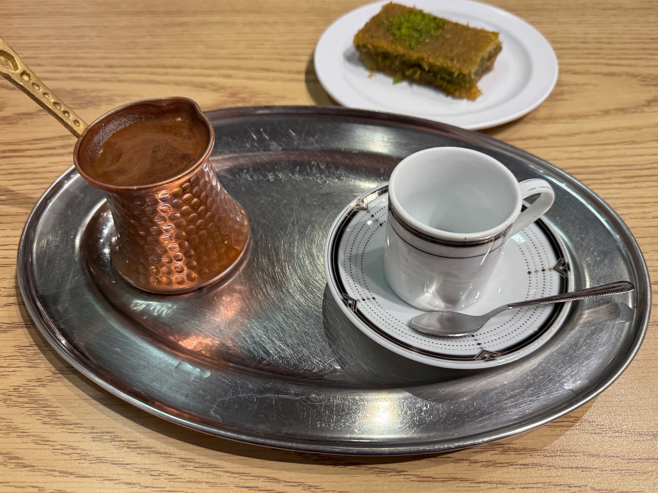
What does the metal teaspoon at pixel (476, 322) measure lengthwise? Answer in a sentence. Answer: In the real world, the longest dimension of the metal teaspoon at pixel (476, 322) is about 0.101 m.
What is the maximum extent of the silver oval tray at pixel (294, 318)? Answer in a sentence. Answer: Tip to tip, the silver oval tray at pixel (294, 318) measures about 0.302 m.
How much jaw opening does the white saucer at pixel (393, 315) require? Answer in a sentence. Answer: The white saucer at pixel (393, 315) is roughly 0.116 m across.
i need the depth for the white saucer at pixel (393, 315)
Answer in a sentence. Answer: The depth at the white saucer at pixel (393, 315) is 0.317 m.
